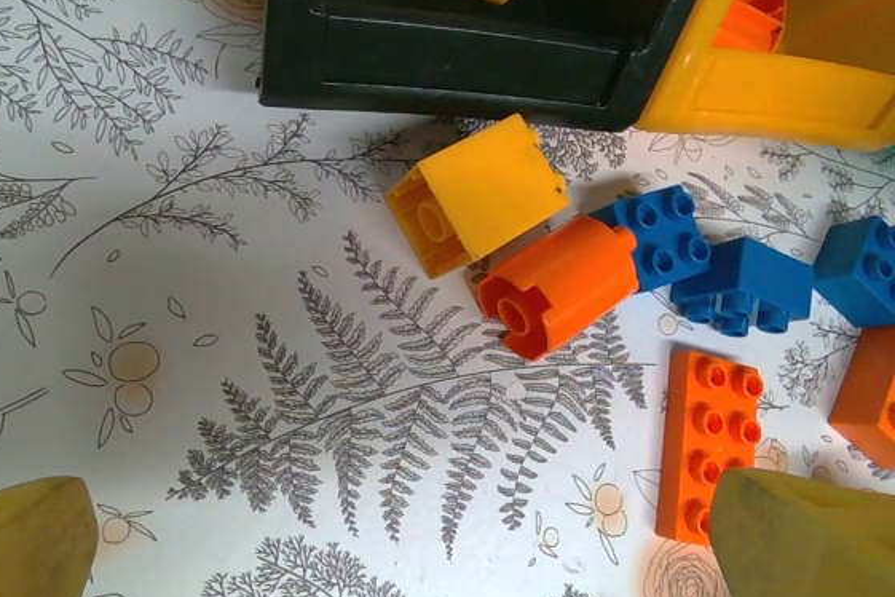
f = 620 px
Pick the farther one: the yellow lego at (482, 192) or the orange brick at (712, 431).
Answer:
The orange brick
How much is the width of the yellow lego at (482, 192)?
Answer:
About 31 millimetres
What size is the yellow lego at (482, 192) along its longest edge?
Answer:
About 48 millimetres
